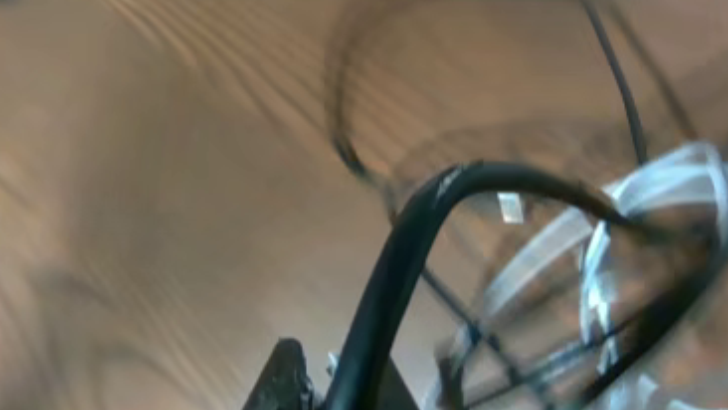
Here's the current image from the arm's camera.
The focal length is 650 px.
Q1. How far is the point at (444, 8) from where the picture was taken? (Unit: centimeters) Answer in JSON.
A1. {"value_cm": 43.4}

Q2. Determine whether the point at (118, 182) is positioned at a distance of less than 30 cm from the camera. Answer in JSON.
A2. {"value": false}

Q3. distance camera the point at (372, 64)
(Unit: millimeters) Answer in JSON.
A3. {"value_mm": 446}

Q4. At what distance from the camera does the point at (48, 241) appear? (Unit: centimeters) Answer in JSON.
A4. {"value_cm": 53.4}

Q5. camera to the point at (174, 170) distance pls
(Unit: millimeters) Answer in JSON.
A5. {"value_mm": 496}

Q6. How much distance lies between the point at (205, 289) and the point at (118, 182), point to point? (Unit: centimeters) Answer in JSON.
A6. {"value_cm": 13.6}

